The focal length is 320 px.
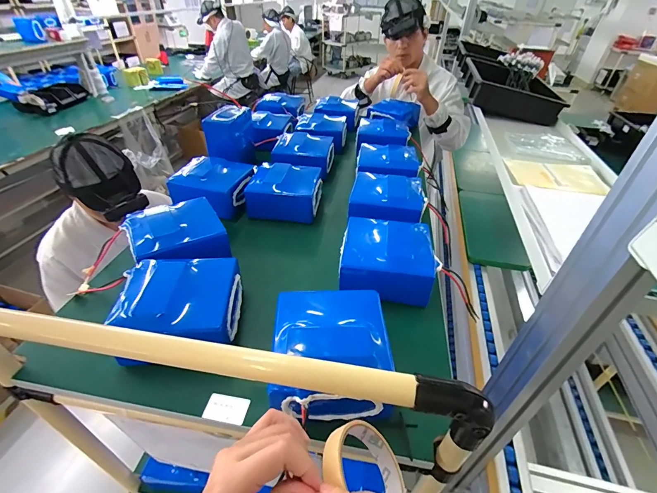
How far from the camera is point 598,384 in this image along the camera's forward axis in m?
1.338

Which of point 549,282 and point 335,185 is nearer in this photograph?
point 549,282

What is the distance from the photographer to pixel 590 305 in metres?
0.358

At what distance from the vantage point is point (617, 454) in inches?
41.68

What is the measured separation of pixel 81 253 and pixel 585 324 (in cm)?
122.7

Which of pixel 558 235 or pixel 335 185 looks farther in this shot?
pixel 335 185

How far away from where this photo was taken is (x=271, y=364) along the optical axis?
0.310 meters

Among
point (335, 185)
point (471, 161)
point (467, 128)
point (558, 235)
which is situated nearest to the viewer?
point (558, 235)

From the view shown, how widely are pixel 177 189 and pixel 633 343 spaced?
133.4cm

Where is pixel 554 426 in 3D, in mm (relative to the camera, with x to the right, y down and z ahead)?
(785, 625, 1124)

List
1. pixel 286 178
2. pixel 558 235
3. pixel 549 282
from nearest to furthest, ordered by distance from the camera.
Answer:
pixel 549 282
pixel 558 235
pixel 286 178

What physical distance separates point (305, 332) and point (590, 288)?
0.325 metres

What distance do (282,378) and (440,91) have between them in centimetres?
142.3

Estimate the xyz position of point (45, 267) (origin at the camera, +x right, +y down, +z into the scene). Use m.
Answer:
(-0.833, 0.061, 0.952)

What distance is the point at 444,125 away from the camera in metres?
1.291

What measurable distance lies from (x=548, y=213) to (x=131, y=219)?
30.12 inches

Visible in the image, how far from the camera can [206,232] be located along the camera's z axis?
567mm

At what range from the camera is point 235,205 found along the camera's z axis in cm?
72.6

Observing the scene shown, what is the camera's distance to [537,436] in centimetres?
115.0

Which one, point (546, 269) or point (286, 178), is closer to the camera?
point (546, 269)

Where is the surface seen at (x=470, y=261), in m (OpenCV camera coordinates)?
(0.521, 0.055, 1.187)

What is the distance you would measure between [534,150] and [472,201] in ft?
2.300

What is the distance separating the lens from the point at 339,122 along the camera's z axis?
1018 mm
